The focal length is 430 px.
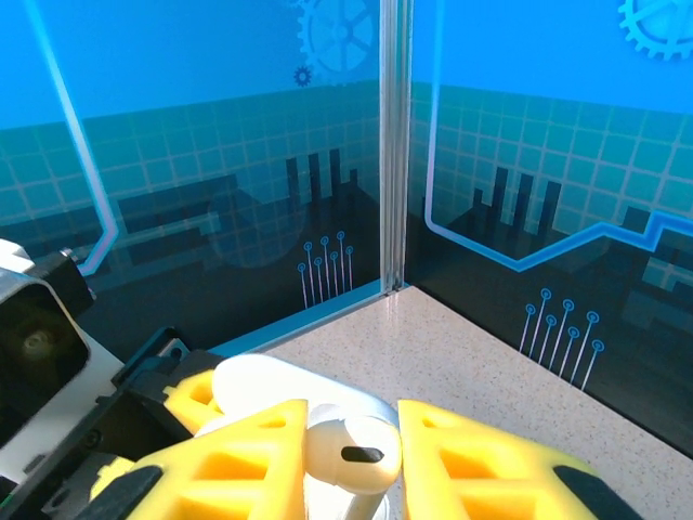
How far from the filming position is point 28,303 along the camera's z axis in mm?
125

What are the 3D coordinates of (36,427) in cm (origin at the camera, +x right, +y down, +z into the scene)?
(-11.0, 5.8, 14.8)

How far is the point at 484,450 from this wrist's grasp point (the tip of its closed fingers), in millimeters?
32

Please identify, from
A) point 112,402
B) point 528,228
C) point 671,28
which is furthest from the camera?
point 528,228

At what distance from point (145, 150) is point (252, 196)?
0.581ft

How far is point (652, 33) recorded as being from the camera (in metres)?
0.446

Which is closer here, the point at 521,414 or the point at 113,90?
the point at 113,90

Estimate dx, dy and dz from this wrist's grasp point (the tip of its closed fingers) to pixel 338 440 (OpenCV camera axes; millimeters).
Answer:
(-3, 1, -8)

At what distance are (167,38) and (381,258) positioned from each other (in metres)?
0.560

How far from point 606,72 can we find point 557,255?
9.63 inches

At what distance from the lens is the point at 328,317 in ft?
2.784

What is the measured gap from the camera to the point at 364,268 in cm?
91.2

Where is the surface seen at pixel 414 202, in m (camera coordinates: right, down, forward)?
(0.131, -0.123, 0.839)

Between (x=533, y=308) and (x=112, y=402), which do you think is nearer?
(x=112, y=402)

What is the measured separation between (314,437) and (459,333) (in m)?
0.717

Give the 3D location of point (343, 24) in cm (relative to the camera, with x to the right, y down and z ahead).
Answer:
(-0.7, -38.3, 67.2)

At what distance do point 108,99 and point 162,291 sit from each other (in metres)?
0.291

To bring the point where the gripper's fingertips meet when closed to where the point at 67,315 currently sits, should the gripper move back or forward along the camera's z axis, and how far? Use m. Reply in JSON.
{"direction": "forward", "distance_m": 0.050}

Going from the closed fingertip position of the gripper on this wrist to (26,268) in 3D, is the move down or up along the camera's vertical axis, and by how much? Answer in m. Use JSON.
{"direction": "up", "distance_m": 0.033}

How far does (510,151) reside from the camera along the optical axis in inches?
24.76

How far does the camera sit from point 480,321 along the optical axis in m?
0.779

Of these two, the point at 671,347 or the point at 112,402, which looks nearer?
the point at 112,402

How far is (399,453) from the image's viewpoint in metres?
0.083

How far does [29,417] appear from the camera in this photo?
14.2 cm

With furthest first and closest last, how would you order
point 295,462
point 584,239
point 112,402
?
point 584,239 → point 112,402 → point 295,462

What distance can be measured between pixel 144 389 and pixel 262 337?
647 millimetres

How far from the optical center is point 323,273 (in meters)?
0.854
